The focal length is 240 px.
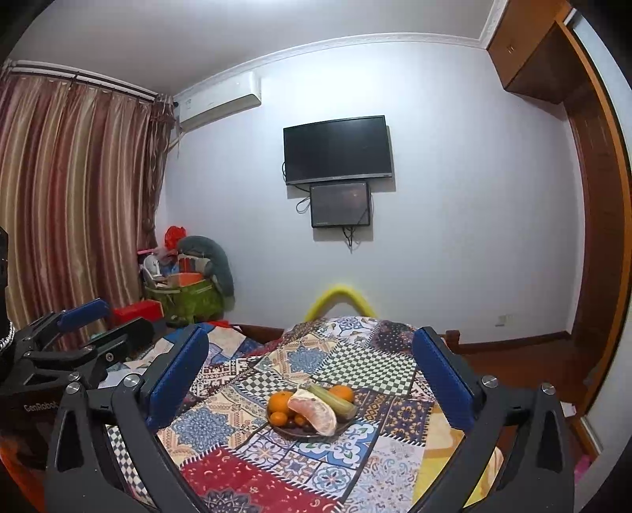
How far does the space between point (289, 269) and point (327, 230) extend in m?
0.397

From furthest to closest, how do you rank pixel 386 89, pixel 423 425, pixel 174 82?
pixel 174 82 > pixel 386 89 > pixel 423 425

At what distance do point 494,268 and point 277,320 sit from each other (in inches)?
66.23

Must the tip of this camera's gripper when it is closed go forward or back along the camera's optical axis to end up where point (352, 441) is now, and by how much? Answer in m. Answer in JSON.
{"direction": "forward", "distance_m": 0.228}

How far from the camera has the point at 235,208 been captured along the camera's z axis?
6.032 feet

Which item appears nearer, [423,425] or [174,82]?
[423,425]

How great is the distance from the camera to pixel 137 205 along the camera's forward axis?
171.3cm

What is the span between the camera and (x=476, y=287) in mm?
1396

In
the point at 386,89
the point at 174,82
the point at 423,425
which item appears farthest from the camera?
the point at 174,82

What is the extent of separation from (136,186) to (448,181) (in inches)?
96.55

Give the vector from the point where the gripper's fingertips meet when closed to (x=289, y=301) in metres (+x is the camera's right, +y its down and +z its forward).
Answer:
(-0.146, 0.264, 1.687)

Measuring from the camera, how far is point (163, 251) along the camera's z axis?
1.895 metres

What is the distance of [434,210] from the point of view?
141.8 centimetres

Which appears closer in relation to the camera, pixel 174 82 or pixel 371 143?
pixel 371 143

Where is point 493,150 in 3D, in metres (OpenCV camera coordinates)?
(1.279, -0.768, 1.203)

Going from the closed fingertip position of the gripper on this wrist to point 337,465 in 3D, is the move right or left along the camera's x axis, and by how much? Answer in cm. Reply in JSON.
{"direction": "right", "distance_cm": 4.6}

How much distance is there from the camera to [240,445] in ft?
1.142

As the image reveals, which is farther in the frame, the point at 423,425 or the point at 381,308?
the point at 381,308

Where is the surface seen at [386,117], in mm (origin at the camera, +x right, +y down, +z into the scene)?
(533, -991, 1402)

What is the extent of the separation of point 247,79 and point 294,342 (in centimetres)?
192.0

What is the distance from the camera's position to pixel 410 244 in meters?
1.502

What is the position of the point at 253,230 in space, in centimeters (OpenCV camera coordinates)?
(-42.0, -23.5, 181.9)

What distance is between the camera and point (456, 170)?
132.3cm

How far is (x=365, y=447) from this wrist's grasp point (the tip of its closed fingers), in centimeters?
37.3

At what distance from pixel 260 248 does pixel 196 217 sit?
0.700 m

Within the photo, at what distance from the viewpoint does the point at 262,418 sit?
43.4 cm

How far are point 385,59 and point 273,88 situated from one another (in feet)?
3.022
